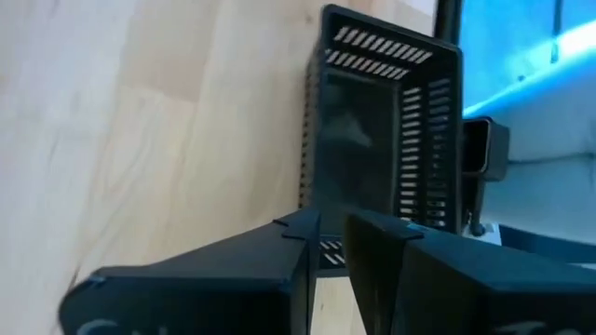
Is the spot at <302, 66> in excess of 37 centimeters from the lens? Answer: no
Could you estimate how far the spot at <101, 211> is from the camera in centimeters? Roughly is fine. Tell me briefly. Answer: I'd estimate 18 centimeters.
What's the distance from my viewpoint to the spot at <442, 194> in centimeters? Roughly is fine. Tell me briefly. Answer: It's 21 centimeters away.
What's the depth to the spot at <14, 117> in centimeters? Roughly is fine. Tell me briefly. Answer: The camera is 17 centimeters from the spot at <14, 117>.
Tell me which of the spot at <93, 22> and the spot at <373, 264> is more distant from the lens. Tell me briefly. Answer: Probably the spot at <93, 22>.
